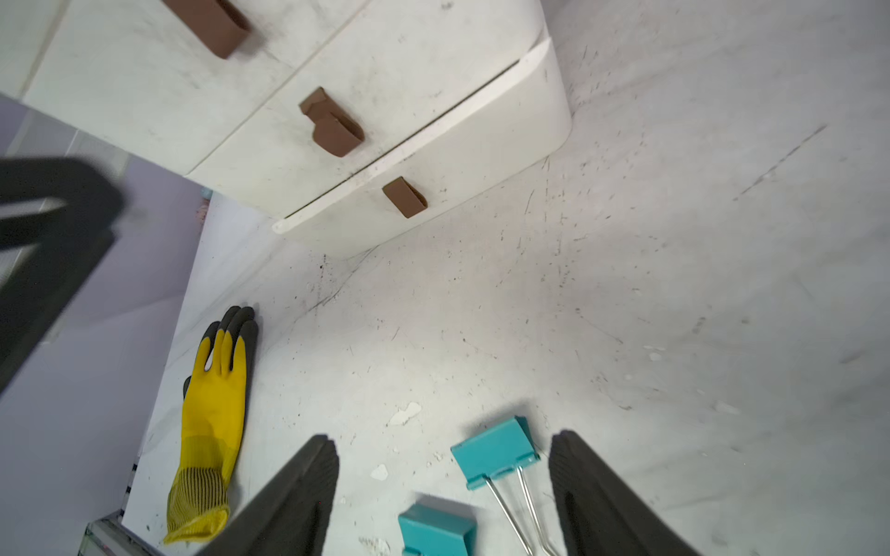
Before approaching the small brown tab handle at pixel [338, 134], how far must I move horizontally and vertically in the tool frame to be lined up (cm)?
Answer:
It's 6.9 cm left and 7.2 cm up.
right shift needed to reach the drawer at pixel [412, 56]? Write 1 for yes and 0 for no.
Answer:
0
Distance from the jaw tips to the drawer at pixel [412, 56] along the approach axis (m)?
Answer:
Still 0.155 m.
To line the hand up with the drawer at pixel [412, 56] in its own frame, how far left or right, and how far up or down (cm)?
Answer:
You'd move 1.8 cm left and 11.2 cm up.
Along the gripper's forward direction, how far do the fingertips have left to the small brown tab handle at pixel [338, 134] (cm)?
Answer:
16.1 cm along the approach axis.
